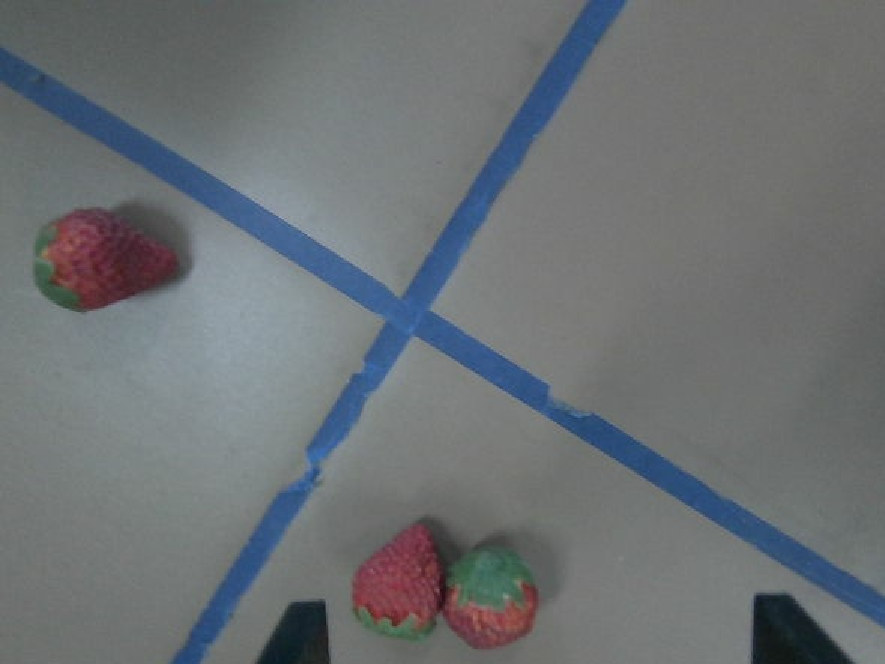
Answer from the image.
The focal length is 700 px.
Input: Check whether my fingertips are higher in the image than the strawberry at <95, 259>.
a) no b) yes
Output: a
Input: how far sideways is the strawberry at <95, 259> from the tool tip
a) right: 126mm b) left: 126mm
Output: b
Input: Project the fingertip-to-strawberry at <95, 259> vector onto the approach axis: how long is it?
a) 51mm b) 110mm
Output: a
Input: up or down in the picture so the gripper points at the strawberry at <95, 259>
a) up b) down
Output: a
